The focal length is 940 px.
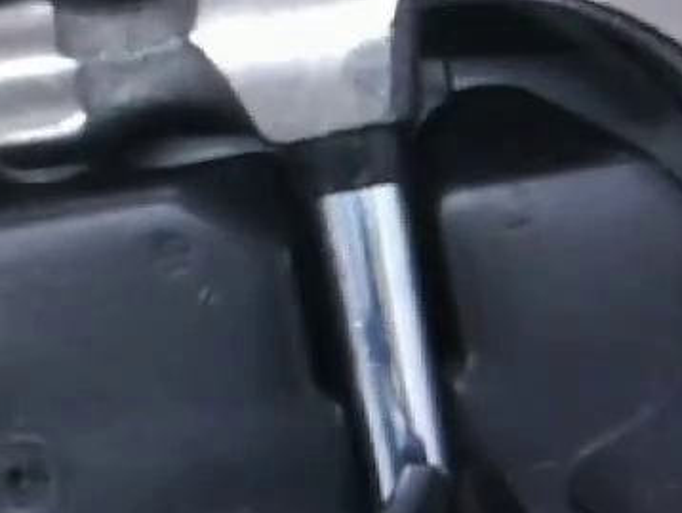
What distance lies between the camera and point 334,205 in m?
0.12

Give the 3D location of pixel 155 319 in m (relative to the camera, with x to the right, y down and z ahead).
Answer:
(-0.023, 0.008, 0.121)

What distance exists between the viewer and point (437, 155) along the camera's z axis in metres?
0.13

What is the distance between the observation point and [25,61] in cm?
12.2

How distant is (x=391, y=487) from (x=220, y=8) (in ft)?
0.21

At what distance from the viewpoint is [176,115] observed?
0.12 meters

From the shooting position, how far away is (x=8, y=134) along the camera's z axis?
12.4 cm

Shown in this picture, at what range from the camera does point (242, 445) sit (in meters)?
0.12

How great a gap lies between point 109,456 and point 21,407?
1.2 centimetres

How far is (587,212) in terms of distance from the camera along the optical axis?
0.412 ft

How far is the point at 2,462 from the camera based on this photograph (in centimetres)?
12.1

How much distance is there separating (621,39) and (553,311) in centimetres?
3.9

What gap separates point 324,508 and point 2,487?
1.59 inches

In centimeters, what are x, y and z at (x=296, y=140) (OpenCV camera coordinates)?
(-0.6, -1.5, 12.1)

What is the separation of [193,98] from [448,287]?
0.04m

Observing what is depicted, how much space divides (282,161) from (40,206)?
30mm

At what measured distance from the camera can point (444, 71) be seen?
0.14m

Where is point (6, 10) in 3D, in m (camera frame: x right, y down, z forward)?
(-0.041, -0.030, 0.122)
